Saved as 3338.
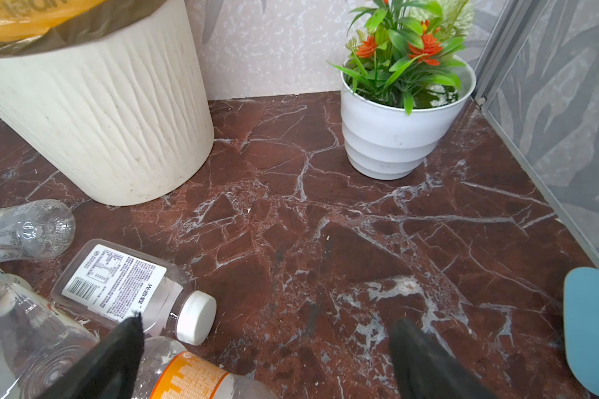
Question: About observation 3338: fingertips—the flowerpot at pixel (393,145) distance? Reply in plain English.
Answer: Estimated at 24.6 centimeters.

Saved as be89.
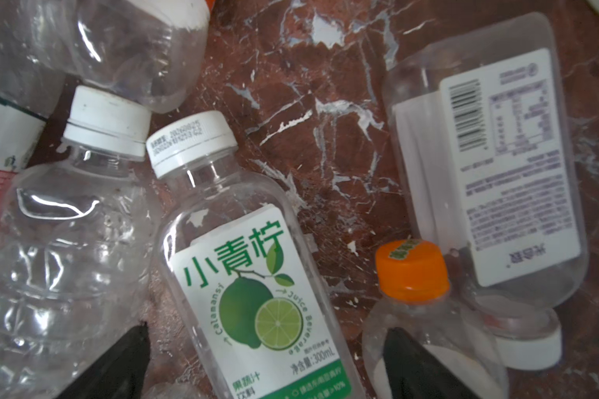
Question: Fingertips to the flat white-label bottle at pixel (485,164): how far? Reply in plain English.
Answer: roughly 12.3 centimeters

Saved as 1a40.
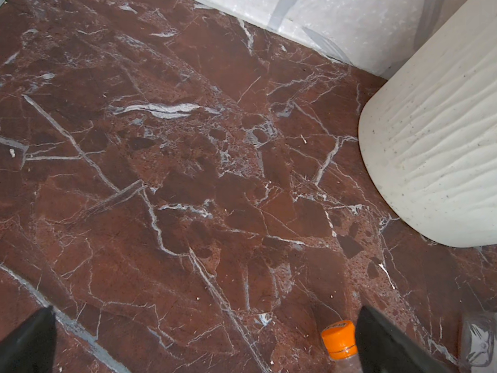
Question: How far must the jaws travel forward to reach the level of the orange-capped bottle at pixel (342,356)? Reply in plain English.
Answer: About 9.1 centimeters, forward only.

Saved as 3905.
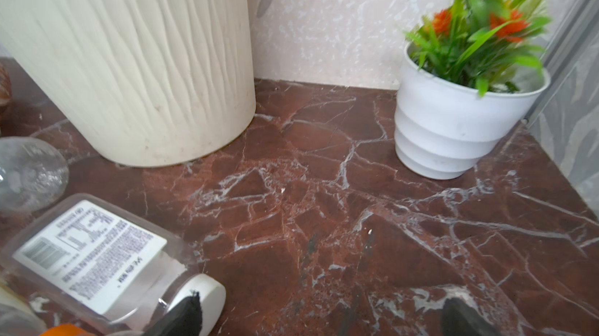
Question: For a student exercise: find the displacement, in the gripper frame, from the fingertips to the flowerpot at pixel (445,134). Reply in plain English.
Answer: Travel 12.6 centimeters right, 0.9 centimeters up and 16.1 centimeters forward.

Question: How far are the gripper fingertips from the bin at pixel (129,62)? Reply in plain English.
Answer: 23.9 centimeters from the fingertips.

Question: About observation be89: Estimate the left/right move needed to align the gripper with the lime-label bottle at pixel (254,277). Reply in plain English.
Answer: Close to 0.2 centimeters left.

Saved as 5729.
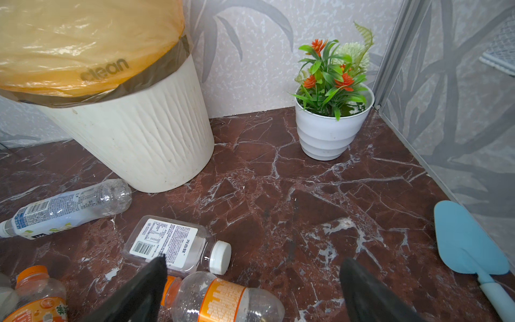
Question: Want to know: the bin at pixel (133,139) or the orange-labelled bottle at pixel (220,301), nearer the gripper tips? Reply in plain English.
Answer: The orange-labelled bottle is nearer.

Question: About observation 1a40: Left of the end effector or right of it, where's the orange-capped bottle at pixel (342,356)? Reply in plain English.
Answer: Confirmed: right.

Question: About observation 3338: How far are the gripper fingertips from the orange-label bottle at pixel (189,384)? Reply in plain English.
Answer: It measures 13.2 centimeters.

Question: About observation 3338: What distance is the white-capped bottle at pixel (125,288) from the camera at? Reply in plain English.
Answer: Depth: 25.2 centimeters.

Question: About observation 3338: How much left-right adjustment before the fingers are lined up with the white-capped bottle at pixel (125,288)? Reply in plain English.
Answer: 12.8 centimeters left, more or less.

